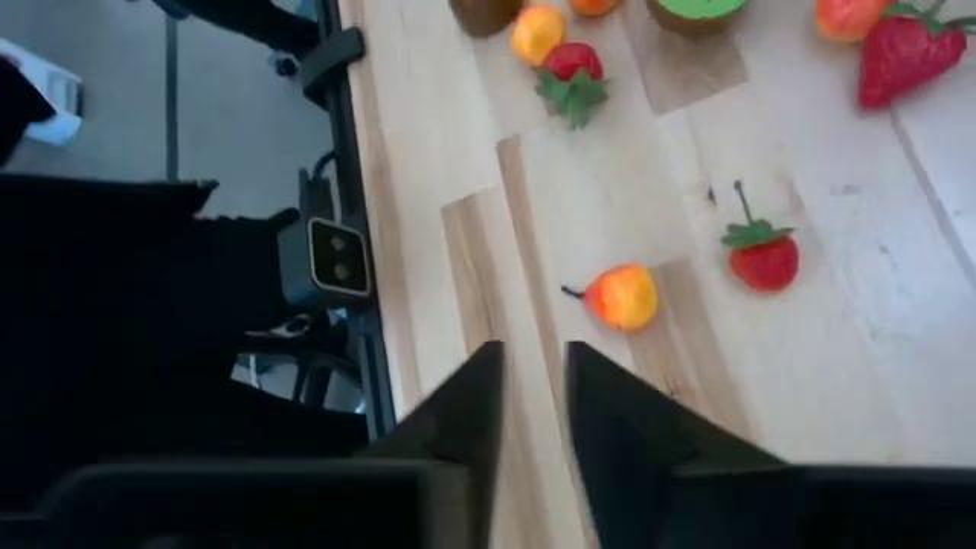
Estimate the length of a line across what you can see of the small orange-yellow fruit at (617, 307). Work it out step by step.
Real size: about 2.7 cm
Edge pixels: (603, 273), (626, 330)
Size in the image = sqrt((626 - 603)^2 + (330 - 273)^2) = 61 px
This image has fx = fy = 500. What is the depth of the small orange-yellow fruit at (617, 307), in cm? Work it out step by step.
Distance = focal length * real size / size in the image = 500 * 2.7 / 61 = 22.1 cm
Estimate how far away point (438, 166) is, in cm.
30.8
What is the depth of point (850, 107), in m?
0.21
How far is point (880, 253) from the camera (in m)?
0.20
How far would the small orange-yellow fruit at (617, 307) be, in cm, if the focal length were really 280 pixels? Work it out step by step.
Distance = focal length * real size / size in the image = 280 * 2.7 / 61 = 12.4 cm
